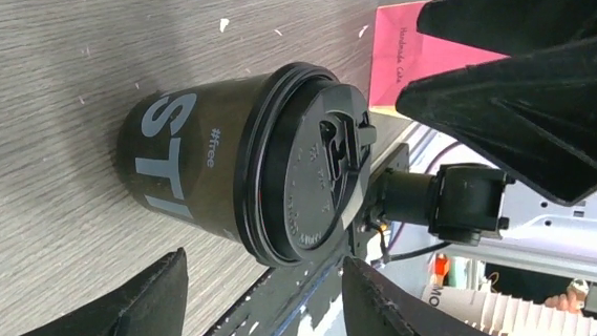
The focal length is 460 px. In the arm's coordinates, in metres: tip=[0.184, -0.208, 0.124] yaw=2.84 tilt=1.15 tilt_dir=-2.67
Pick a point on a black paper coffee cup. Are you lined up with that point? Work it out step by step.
Black paper coffee cup: at (243, 149)
Spot straight below the gripper: (57, 222)
Offset right in the picture ≈ 0.017 m
Offset up in the picture ≈ 0.036 m
Picture right, in the arm's axes = (cos(yaw), sin(yaw)) = (cos(2.84), sin(2.84)) = (-0.955, 0.297)
Picture up, in the arm's axes = (-sin(yaw), cos(yaw)) = (-0.297, -0.955)
Move = offset right × picture right + offset up × picture up = 0.017 × (-0.955, 0.297) + 0.036 × (-0.297, -0.955) = (-0.027, -0.029) m
New position = tip + move = (0.184, -0.208) + (-0.027, -0.029) = (0.157, -0.237) m
Length of the move = √((-0.027)² + (-0.029)²) = 0.040 m
Lined up (within 0.02 m)? 0.040 ≥ 0.02, so no
